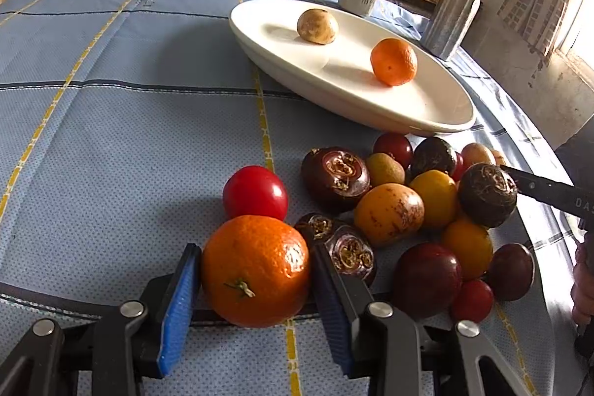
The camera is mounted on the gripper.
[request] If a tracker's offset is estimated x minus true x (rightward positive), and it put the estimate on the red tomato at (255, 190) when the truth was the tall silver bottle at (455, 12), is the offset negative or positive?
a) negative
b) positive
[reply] a) negative
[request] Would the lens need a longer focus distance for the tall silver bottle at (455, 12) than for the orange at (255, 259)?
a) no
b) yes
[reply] b) yes
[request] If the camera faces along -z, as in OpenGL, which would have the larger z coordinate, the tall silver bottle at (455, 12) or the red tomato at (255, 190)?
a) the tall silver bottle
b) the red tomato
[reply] b) the red tomato
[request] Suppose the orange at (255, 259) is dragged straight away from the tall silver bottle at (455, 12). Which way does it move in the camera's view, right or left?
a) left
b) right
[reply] a) left
